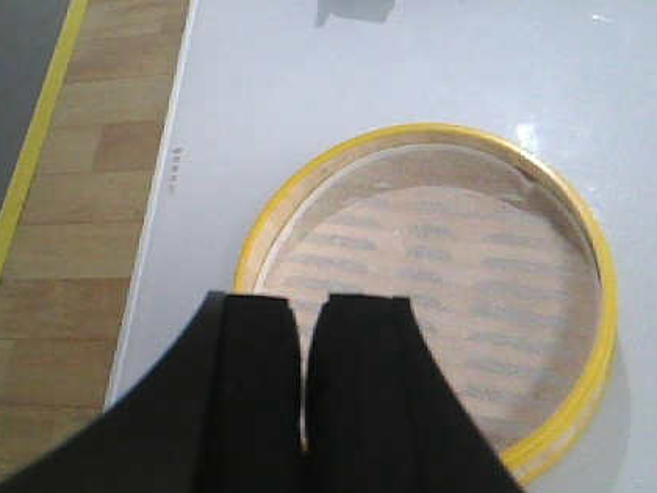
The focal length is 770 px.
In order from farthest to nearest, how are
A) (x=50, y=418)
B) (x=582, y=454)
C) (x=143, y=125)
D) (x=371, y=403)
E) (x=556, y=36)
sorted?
(x=143, y=125)
(x=50, y=418)
(x=556, y=36)
(x=582, y=454)
(x=371, y=403)

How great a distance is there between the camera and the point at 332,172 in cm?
51.7

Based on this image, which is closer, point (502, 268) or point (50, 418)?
point (502, 268)

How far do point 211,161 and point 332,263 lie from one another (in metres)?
0.159

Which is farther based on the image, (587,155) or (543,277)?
(587,155)

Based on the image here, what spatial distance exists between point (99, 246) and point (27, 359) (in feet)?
0.885

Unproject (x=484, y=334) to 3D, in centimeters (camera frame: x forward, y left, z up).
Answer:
(46.3, -9.2, -5.1)

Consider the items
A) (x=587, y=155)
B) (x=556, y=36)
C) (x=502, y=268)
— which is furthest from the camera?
(x=556, y=36)

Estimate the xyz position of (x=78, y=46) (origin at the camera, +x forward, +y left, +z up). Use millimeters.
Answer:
(1974, 658, 527)

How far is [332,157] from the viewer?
0.504 m

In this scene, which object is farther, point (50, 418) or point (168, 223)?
point (50, 418)

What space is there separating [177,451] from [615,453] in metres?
0.413

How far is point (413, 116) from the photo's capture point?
1.883ft

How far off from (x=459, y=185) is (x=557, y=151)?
0.079m

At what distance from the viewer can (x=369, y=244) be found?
509 mm

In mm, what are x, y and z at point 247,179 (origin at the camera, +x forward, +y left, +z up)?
(594, 63, 52)

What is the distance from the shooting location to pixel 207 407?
0.279ft

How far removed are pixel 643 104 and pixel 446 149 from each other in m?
0.141

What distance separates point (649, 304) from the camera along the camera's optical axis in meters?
0.467

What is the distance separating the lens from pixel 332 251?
51.5cm

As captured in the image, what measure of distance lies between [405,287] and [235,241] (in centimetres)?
14.8

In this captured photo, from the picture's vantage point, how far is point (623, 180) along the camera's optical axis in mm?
504

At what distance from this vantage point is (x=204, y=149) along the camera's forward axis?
618 mm
